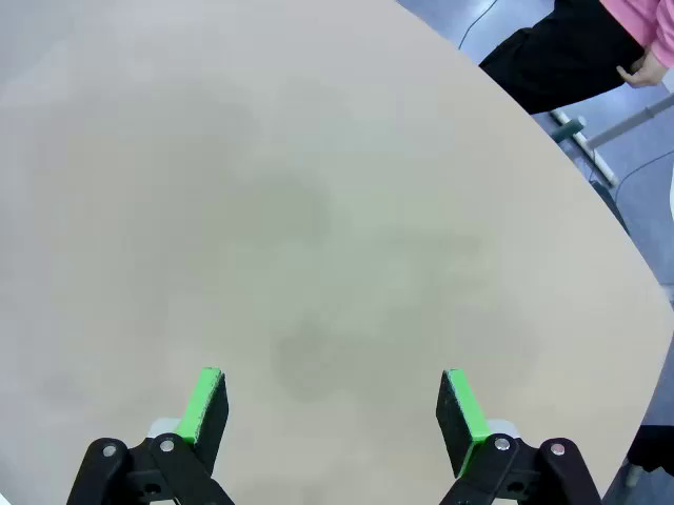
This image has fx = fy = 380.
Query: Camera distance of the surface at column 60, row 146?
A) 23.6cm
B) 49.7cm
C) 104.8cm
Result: A
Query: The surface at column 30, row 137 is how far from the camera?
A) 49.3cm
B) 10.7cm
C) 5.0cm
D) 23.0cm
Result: D
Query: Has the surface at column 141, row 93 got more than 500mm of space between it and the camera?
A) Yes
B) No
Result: B
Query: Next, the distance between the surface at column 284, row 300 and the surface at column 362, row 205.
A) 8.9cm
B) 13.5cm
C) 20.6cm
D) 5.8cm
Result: A
